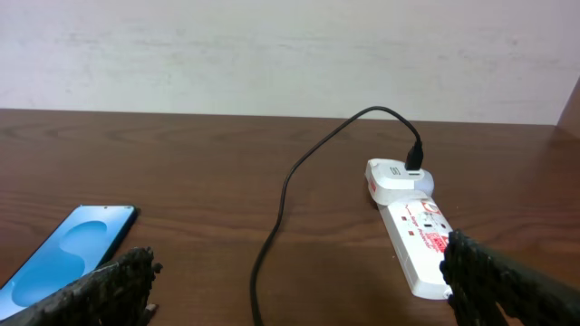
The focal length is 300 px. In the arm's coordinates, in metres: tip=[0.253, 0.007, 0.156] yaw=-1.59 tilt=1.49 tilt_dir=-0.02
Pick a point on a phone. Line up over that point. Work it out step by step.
Phone: pixel (82, 244)
Spot straight below the gripper: below the picture
Gap right in the picture ≈ -0.206 m
Gap up in the picture ≈ 0.152 m
Picture right, in the arm's axes = (cos(yaw), sin(yaw)) = (cos(-1.59), sin(-1.59)) = (-0.019, -1.000)
Picture up, in the arm's axes = (-sin(yaw), cos(yaw)) = (1.000, -0.019)
Move = gap right × picture right + gap up × picture up = -0.206 × (-0.019, -1.000) + 0.152 × (1.000, -0.019) = (0.156, 0.203) m
New position = tip + move = (0.253, 0.007) + (0.156, 0.203) = (0.409, 0.210) m
Distance to move = √(0.156² + 0.203²) = 0.256 m
Lined up to begin with (within 0.02 m)? 0.256 ≥ 0.02, so no
